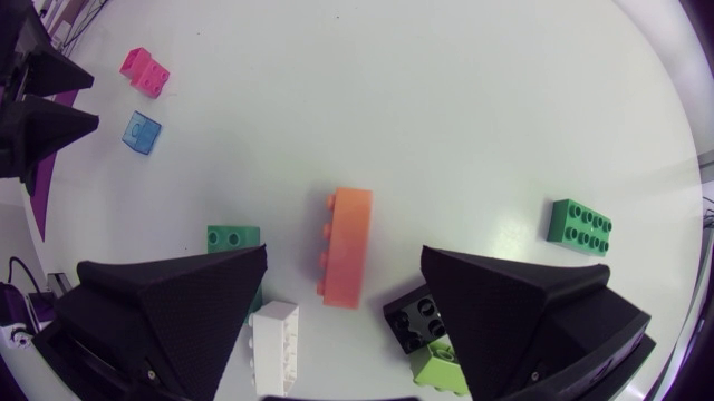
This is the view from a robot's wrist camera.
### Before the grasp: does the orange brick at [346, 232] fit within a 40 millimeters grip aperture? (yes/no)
Yes

